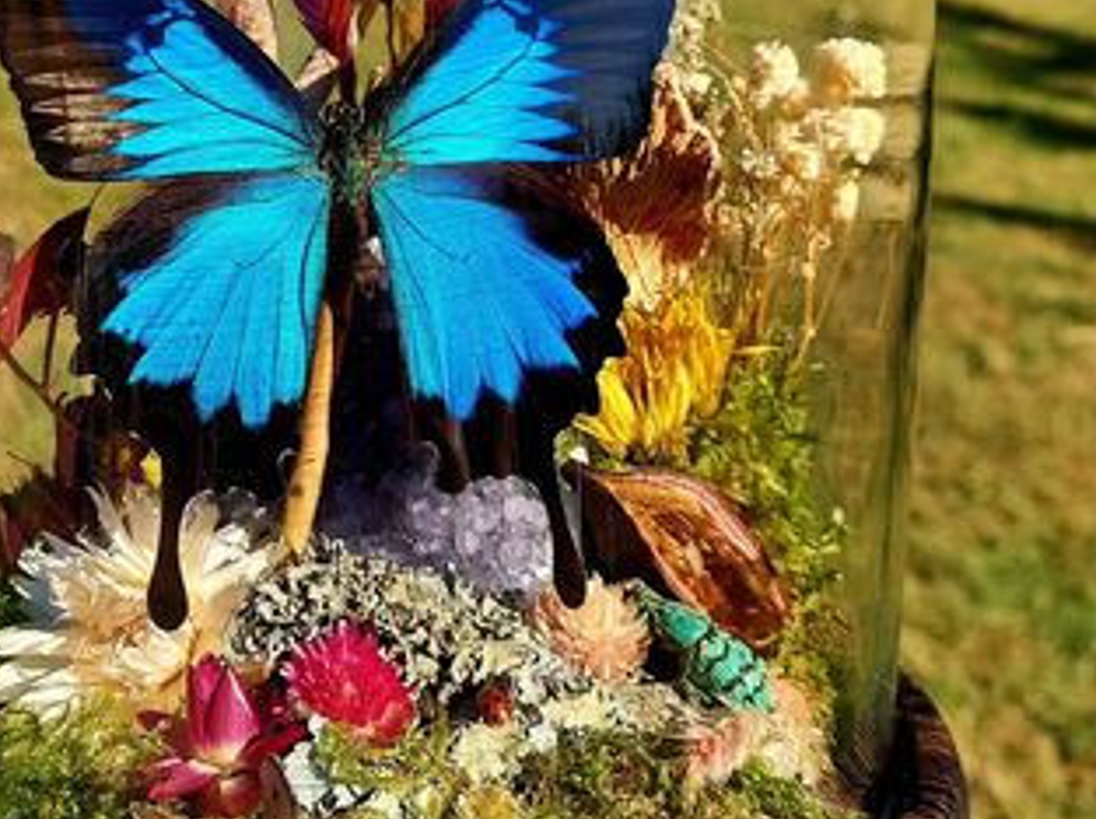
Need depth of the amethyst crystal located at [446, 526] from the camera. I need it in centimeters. around 50.5 cm
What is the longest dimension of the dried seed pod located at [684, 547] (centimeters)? around 3.9 cm
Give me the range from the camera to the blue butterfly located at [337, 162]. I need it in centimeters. around 46.5 cm
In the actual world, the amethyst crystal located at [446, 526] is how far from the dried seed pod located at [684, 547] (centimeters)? around 3.7 cm
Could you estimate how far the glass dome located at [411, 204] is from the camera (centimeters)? around 46.5 cm
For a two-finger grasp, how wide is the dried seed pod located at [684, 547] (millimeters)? around 18 mm
